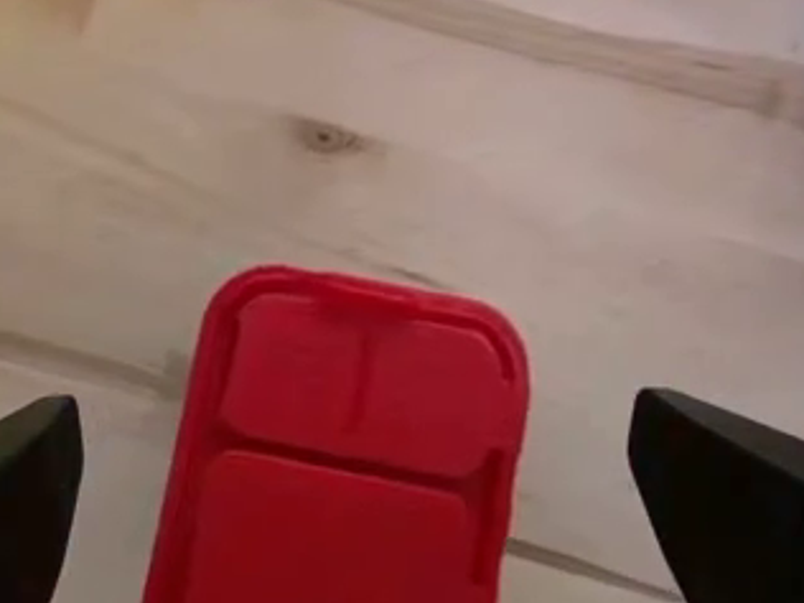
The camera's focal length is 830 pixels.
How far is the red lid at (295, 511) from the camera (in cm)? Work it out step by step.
Real size ≈ 4.6 cm
Edge pixels: (169, 490), (502, 548)
Size in the image = √((502 - 169)² + (548 - 490)²) = 338 px
Distance from the camera = focal length × real size / size in the image = 830 × 4.6 / 338 = 11.3 cm
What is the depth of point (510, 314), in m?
0.199
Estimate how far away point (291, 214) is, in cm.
20.4
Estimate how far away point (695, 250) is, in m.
0.202
